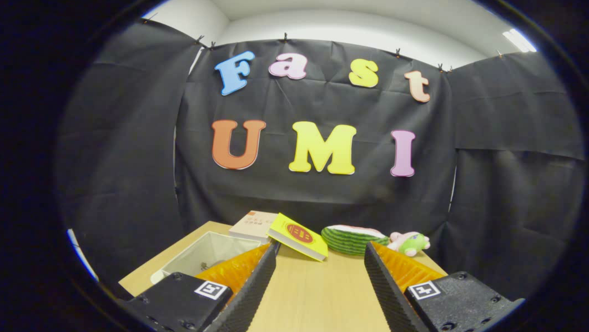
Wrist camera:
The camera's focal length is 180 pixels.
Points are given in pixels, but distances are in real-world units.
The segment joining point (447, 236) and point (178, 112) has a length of 194.3 cm.
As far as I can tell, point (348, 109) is 88.0 cm from the camera.
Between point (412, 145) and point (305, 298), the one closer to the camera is point (305, 298).
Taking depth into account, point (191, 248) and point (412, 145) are 110.9 cm apart.
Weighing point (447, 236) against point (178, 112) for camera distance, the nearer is point (447, 236).
